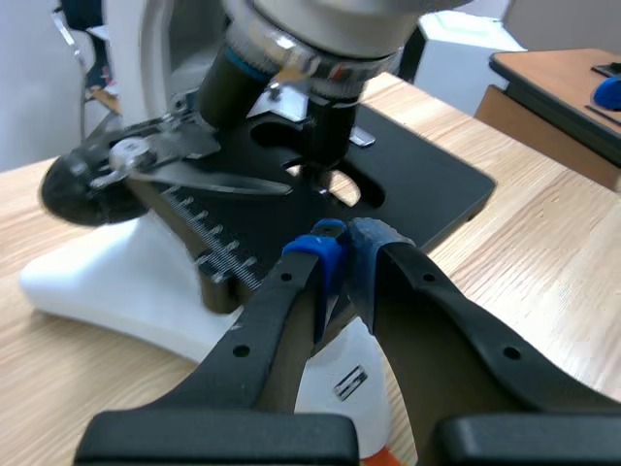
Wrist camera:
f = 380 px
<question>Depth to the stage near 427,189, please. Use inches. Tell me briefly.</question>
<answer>I'd estimate 7.1in.</answer>
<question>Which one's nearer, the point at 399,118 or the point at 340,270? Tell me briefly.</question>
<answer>That would be the point at 340,270.</answer>
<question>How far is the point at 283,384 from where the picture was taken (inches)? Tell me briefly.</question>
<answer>About 3.1in.</answer>
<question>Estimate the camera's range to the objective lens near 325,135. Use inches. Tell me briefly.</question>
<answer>Its depth is about 6.3in.</answer>
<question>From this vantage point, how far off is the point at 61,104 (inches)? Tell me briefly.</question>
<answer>That's 48.8in.</answer>
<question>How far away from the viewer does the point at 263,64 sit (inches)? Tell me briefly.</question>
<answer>Looks like 5.3in.</answer>
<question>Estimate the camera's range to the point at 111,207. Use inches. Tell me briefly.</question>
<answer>8.9in, roughly.</answer>
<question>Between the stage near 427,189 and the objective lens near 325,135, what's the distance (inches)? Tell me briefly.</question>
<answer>About 2.2in, straight-line.</answer>
